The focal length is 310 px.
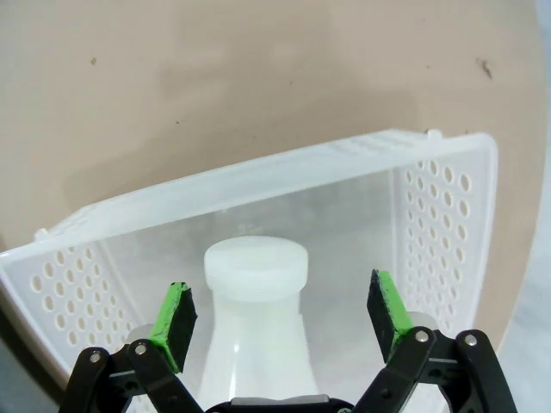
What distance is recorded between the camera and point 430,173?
0.145 metres

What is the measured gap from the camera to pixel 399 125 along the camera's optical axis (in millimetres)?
168

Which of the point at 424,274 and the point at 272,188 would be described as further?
the point at 424,274

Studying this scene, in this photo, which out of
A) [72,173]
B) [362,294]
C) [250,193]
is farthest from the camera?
[362,294]

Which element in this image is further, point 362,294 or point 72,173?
point 362,294

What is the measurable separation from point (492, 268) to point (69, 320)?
1.023 feet

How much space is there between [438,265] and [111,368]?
0.537 feet

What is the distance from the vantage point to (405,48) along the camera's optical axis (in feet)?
0.492

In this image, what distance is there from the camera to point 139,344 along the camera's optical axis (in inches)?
3.68

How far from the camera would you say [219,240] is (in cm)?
18.2

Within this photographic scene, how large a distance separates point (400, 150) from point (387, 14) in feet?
0.333

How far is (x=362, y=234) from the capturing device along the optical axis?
0.194 meters

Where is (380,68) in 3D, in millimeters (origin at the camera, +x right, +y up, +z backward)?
(58, 81, -154)

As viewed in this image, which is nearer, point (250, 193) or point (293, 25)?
point (250, 193)

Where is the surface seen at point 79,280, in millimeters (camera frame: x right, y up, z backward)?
(-109, -37, -146)

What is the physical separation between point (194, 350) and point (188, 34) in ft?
0.703

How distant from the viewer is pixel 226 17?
0.441 feet

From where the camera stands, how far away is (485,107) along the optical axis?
16.7 centimetres

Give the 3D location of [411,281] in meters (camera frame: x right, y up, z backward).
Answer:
(0.093, -0.047, -0.198)

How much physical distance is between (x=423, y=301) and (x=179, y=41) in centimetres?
21.2

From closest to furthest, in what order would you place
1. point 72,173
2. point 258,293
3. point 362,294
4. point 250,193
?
point 250,193 < point 258,293 < point 72,173 < point 362,294

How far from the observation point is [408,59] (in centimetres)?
15.3

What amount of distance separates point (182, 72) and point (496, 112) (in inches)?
7.95
